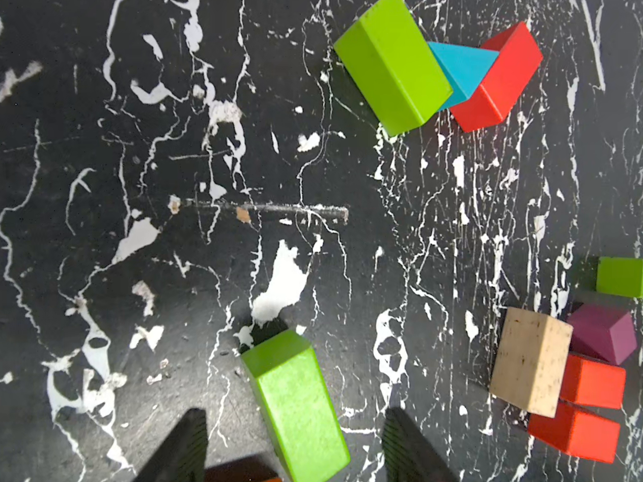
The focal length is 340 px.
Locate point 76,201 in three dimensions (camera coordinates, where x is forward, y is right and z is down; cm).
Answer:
(13.7, -10.4, -1.6)

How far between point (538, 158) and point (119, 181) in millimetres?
285

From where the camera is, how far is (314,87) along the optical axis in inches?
7.31

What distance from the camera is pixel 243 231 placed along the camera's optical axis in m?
0.170

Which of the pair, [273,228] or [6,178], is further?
[273,228]

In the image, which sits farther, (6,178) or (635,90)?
(635,90)

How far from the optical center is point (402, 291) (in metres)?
0.216

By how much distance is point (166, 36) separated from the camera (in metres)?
0.151

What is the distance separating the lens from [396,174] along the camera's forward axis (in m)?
0.212

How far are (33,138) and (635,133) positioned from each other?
0.453 meters

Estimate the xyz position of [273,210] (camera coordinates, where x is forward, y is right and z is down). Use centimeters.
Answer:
(17.6, -2.6, -1.5)

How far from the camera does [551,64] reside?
0.276 m

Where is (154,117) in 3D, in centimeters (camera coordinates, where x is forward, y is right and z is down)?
(15.0, -7.7, -5.3)

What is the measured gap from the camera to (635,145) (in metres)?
0.332

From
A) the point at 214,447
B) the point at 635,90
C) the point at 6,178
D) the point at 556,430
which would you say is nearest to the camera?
the point at 6,178

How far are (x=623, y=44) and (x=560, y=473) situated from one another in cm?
34.8

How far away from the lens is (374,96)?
0.633 feet

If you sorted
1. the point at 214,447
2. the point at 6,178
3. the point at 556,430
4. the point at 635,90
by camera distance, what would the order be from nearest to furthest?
the point at 6,178 < the point at 214,447 < the point at 556,430 < the point at 635,90

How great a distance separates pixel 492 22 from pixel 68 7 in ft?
0.841

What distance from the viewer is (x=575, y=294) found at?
11.62 inches

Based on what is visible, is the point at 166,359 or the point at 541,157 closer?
the point at 166,359

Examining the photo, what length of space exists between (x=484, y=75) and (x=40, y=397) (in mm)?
265

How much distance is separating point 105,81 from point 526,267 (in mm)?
289
